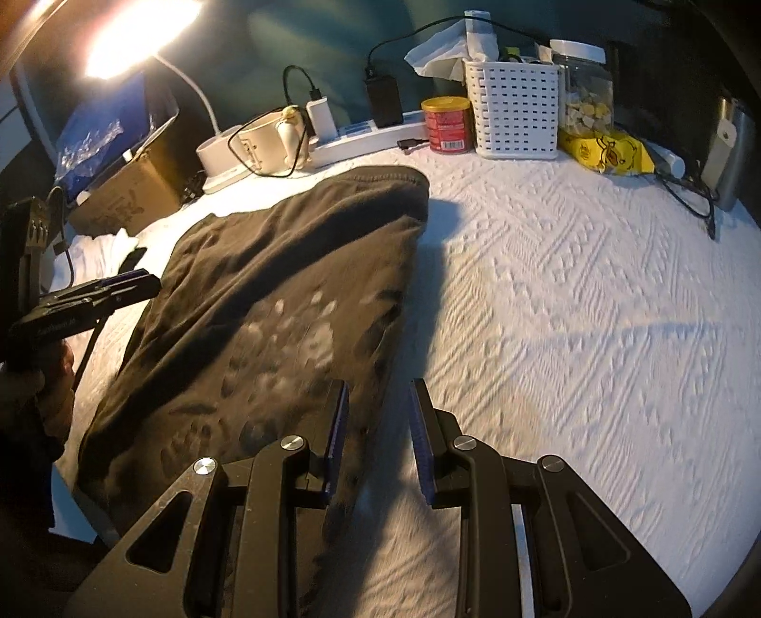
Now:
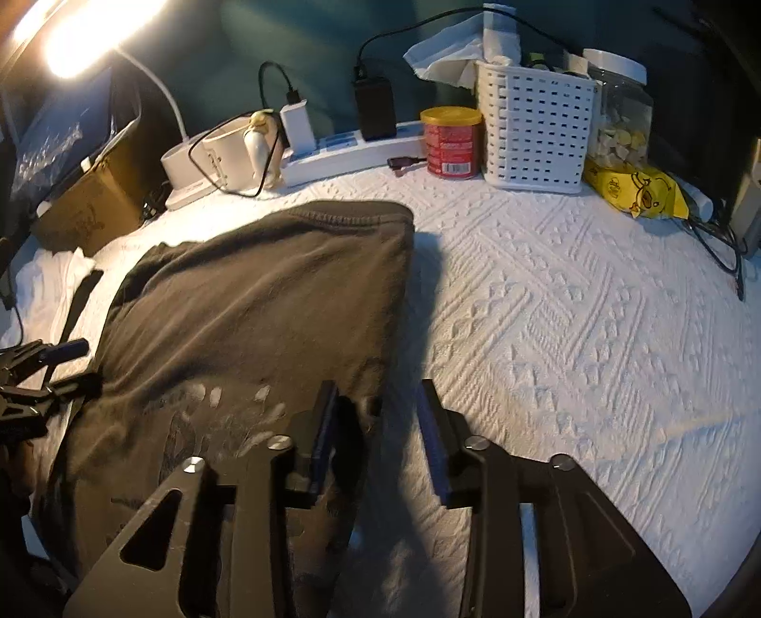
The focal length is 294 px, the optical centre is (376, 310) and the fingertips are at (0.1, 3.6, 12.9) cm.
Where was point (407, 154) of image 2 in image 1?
[413, 137]
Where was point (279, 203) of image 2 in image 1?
[310, 180]
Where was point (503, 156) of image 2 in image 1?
[488, 132]
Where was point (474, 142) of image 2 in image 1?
[466, 124]
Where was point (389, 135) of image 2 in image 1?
[397, 122]
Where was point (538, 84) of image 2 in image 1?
[509, 74]
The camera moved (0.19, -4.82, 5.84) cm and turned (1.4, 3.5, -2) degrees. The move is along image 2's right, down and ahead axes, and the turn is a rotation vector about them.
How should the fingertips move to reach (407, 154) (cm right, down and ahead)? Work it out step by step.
Match in image 1: (413, 137)
Lens distortion: too large to triangulate
Depth ≈ 27.9 cm
Right of the camera ≈ 3.3 cm
Down from the camera ≈ -16.5 cm
From the fingertips = (right, down, depth) - fingertips = (3.3, -16.5, 27.9) - (0.1, 3.6, 12.9) = (3.2, -20.1, 15.0) cm
If I closed now, would that point be between the fingertips? no
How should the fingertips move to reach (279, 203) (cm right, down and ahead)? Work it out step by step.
Match in image 1: (310, 180)
Lens distortion: too large to triangulate
Depth ≈ 27.1 cm
Right of the camera ≈ -9.8 cm
Down from the camera ≈ -10.7 cm
From the fingertips = (right, down, depth) - fingertips = (-9.8, -10.7, 27.1) - (0.1, 3.6, 12.9) = (-9.9, -14.3, 14.2) cm
If I closed now, would that point be between the fingertips? no
